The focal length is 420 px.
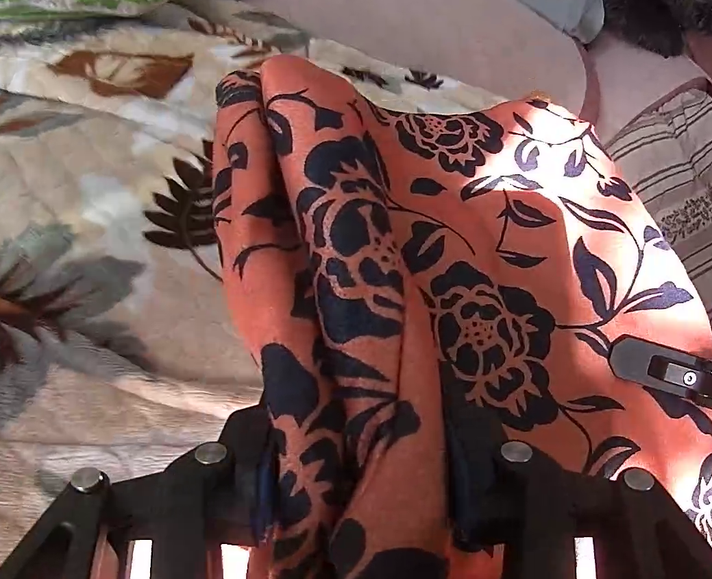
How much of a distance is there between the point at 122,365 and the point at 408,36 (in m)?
0.542

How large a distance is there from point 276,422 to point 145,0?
0.416 m

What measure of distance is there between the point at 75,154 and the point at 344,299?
26.4 centimetres

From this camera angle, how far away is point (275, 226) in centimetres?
10.3

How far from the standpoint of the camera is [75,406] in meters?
0.158

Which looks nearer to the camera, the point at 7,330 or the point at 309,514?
the point at 309,514

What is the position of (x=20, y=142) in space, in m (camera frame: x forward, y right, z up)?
(0.217, -0.242, 0.101)

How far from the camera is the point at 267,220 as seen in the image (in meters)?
0.103

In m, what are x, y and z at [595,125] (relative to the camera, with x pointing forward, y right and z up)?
(0.707, 0.488, 0.326)

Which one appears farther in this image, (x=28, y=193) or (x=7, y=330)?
(x=28, y=193)

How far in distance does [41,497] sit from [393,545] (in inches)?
6.12

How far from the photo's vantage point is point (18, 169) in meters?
0.206

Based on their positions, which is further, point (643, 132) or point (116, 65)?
point (643, 132)

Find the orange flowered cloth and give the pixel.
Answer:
(414, 288)

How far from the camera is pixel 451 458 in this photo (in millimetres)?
83

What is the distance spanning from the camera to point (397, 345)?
89mm

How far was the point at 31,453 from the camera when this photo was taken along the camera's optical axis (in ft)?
0.438

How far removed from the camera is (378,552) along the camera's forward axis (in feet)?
0.228
